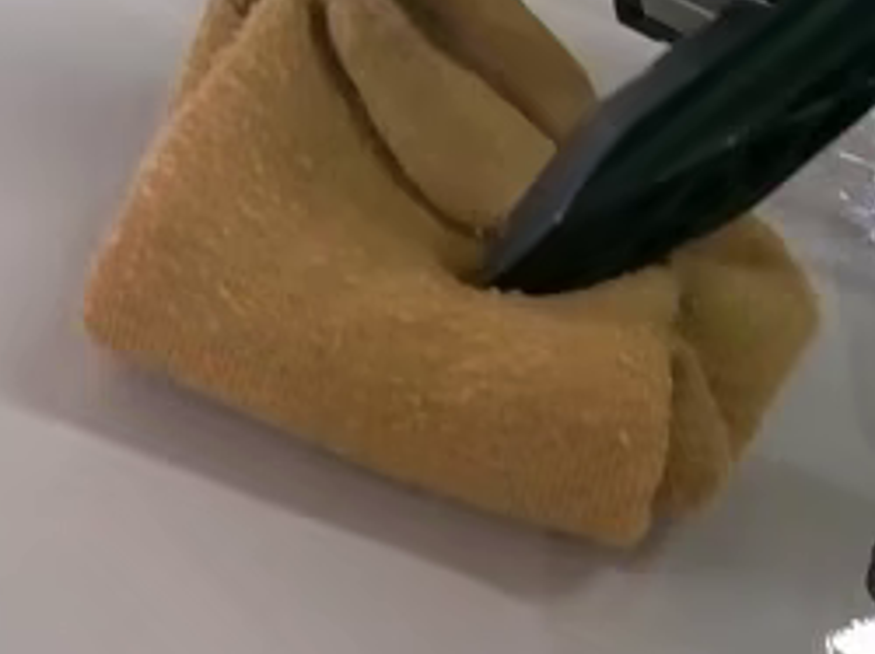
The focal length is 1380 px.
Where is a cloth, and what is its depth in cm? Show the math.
Location: (376, 96)
Endpoints: (175, 99), (786, 371)
Apparent size = √((786 - 175)² + (371 - 99)²) = 669 px
Physical size ≈ 9.4 cm
Distance from the camera = focal length · physical size / apparent size = 1380 · 9.4 / 669 = 19.4 cm
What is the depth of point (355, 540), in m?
0.170
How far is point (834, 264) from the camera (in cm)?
25.3
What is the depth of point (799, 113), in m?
0.195
